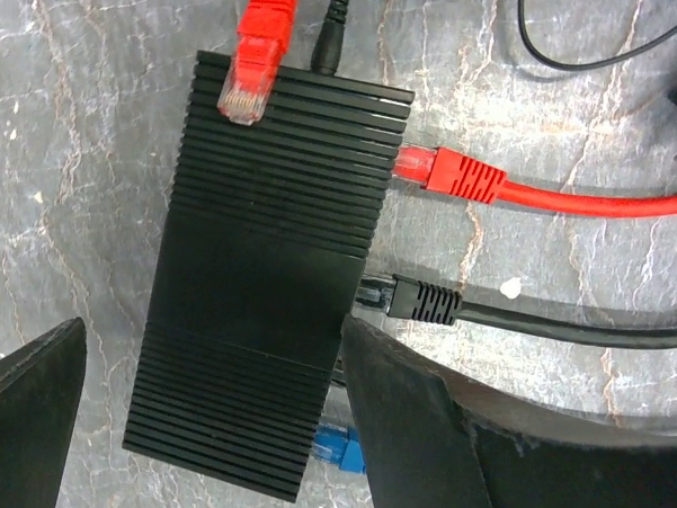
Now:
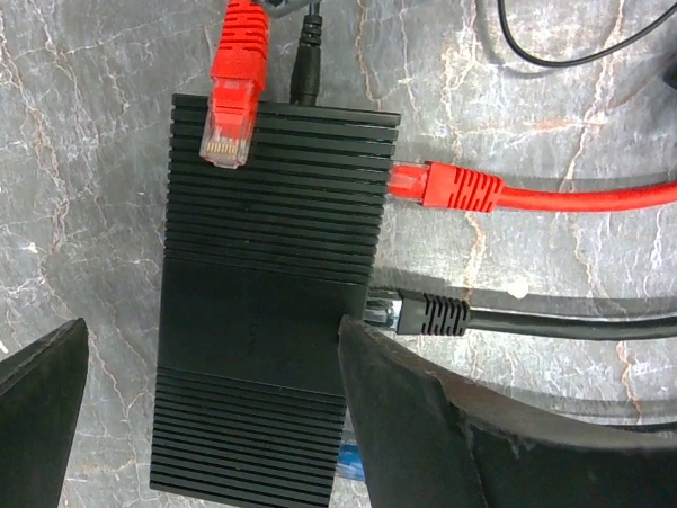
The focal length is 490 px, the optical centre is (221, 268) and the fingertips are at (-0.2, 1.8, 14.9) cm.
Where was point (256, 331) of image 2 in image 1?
[249, 295]
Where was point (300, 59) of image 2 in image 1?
[323, 34]
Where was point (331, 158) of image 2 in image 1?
[343, 128]
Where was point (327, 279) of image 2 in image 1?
[325, 249]
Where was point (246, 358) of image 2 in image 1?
[236, 321]
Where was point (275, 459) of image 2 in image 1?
[252, 429]
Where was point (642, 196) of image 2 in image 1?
[639, 205]
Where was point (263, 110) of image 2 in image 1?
[282, 75]
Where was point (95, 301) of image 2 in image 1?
[92, 257]
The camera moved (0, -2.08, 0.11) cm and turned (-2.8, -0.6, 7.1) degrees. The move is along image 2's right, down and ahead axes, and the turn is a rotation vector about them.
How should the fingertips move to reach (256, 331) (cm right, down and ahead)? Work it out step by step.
Same point in image 1: (249, 295)
Lens distortion: small
Without the rotation = (249, 295) rotated by (2.8, 0.6, -7.1) degrees = (256, 267)
Disparity in y = 267 - 331 = -64 px
Pixels from centre = 267 - 268 = -1 px
Depth = (focal length × move down - pixels from centre × move ahead) / disparity = (490 × (-2.08) - (-1) × 0.11) / (-64) = (-1019.2 - (-0.11)) / (-64) = -1019.09 / (-64) = 15.9 cm
Right of the camera = (x - centre x) × depth / focal length = (256 - 221) × 15.9 / 490 = 1.1 cm
Down from the camera = (y - centre y) × depth / focal length = (331 - 268) × 15.9 / 490 = 2.0 cm
From the fingertips = (right, down, depth) - fingertips = (1.1, 2.0, 15.9) - (-0.2, 1.8, 14.9) = (1.3, 0.2, 1.0) cm
Would the fingertips close on that exact spot? yes
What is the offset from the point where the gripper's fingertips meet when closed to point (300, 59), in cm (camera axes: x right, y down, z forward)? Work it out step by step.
Same point in image 1: (323, 34)
Lens distortion: small
Without the rotation = (323, 34) rotated by (2.8, 0.6, -7.1) degrees = (299, -8)
Disparity in y = -8 - 59 = -67 px
Pixels from centre = -8 - 268 = -276 px
Depth = (focal length × move down - pixels from centre × move ahead) / disparity = (490 × (-2.08) - (-276) × 0.11) / (-67) = (-1019.2 - (-30.36)) / (-67) = -988.84 / (-67) = 14.8 cm
Right of the camera = (x - centre x) × depth / focal length = (300 - 221) × 14.8 / 490 = 2.4 cm
Down from the camera = (y - centre y) × depth / focal length = (59 - 268) × 14.8 / 490 = -6.3 cm
From the fingertips = (right, down, depth) - fingertips = (2.4, -6.3, 14.8) - (-0.2, 1.8, 14.9) = (2.6, -8.1, -0.1) cm
Would the fingertips close on that exact spot? no
